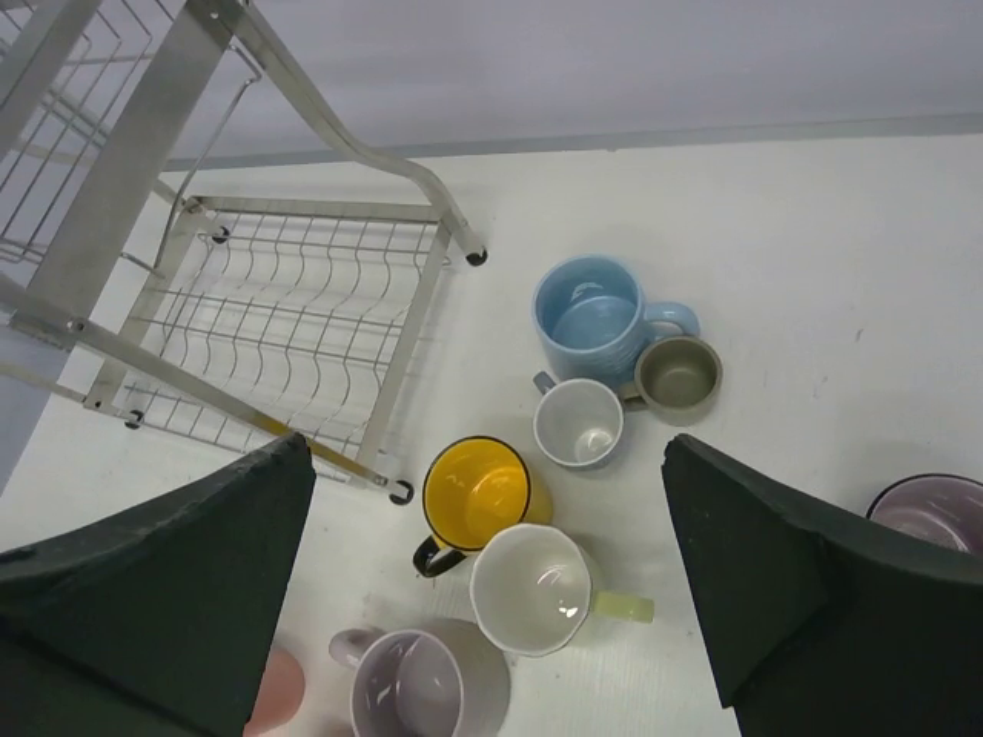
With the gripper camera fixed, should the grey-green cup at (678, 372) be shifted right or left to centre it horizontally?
Left.
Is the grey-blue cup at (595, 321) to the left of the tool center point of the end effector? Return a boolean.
False
